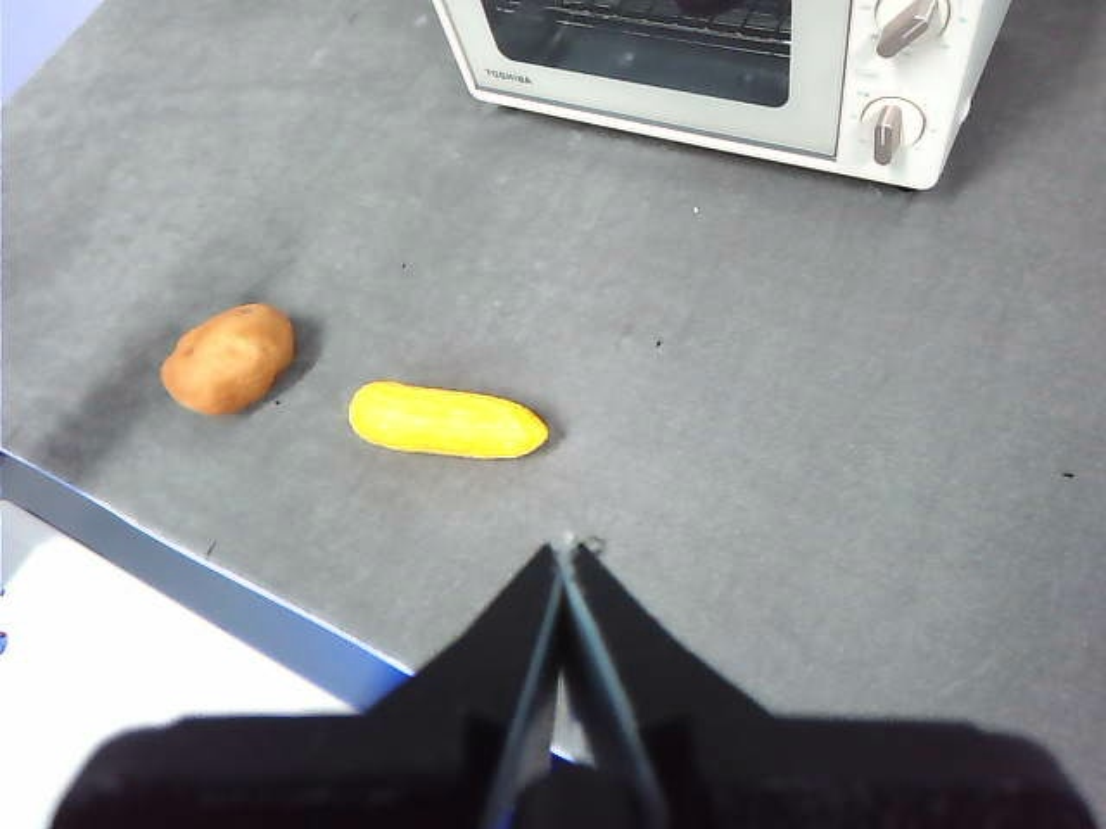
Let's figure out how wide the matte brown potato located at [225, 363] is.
I'd estimate 65 millimeters.
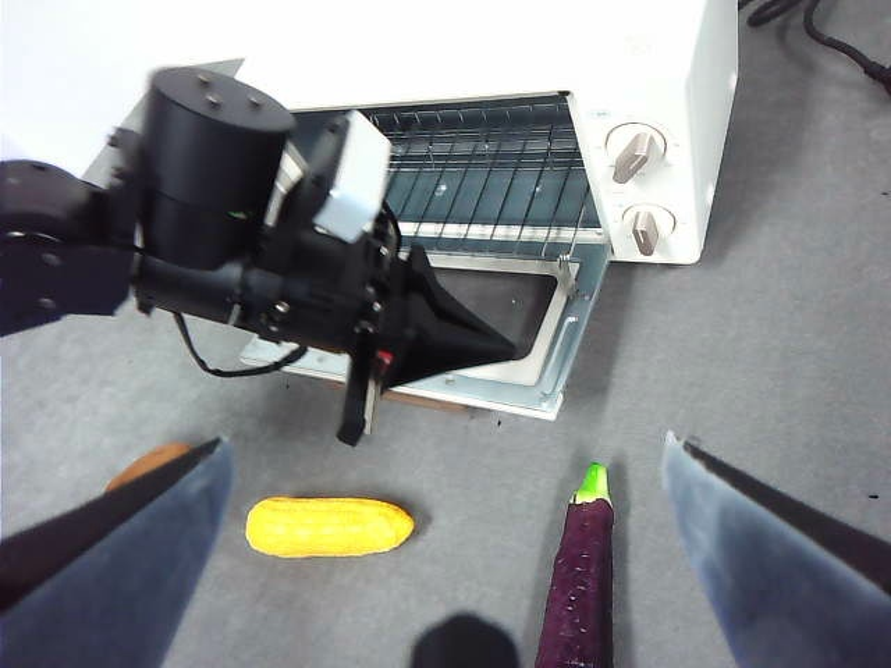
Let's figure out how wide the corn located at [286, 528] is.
I'd estimate 40 millimeters.
